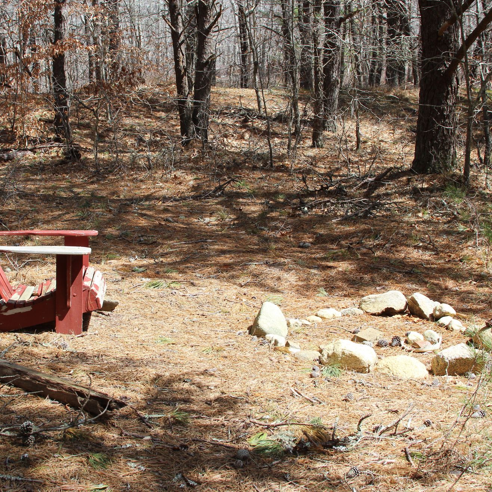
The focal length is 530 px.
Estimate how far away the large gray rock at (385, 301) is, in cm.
443.0
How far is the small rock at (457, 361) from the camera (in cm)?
322.5
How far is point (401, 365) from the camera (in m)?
3.260
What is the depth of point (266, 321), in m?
3.842
